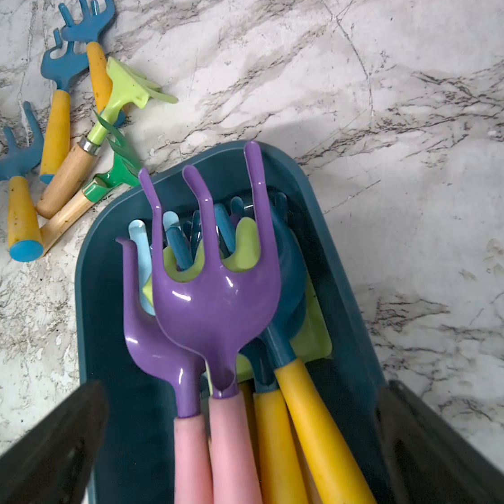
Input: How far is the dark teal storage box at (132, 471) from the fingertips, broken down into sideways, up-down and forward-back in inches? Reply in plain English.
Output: Roughly 2.7 inches to the left, 4.8 inches down and 1.7 inches forward.
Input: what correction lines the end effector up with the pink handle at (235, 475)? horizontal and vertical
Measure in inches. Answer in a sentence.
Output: Go 0.1 inches to the left and 2.7 inches down.
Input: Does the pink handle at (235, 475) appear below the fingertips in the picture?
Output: Yes.
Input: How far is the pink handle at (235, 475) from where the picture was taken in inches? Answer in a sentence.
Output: Its depth is about 5.5 inches.
